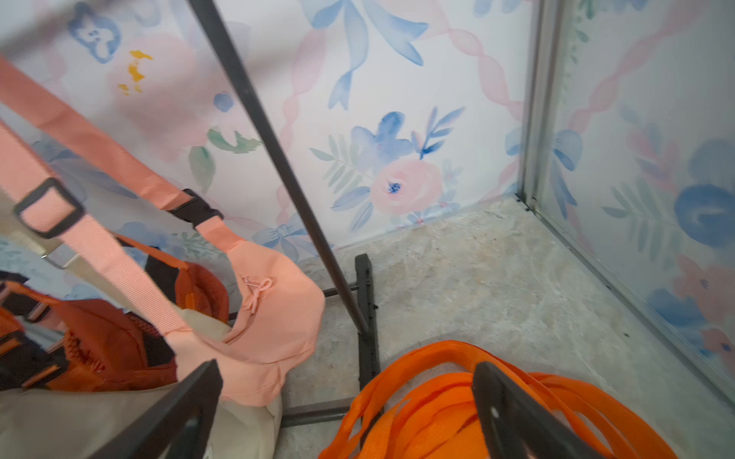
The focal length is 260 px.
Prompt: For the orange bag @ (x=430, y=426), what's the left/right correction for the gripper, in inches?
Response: right: 3.3 in

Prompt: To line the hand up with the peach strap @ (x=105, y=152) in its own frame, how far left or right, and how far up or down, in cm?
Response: left: 23.5 cm and up: 4.1 cm

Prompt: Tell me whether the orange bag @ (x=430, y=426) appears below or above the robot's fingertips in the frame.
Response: below

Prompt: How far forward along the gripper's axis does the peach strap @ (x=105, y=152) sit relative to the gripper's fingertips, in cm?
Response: about 18.5 cm

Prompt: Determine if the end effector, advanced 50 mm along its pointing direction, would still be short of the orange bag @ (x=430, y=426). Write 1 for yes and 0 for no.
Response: 1

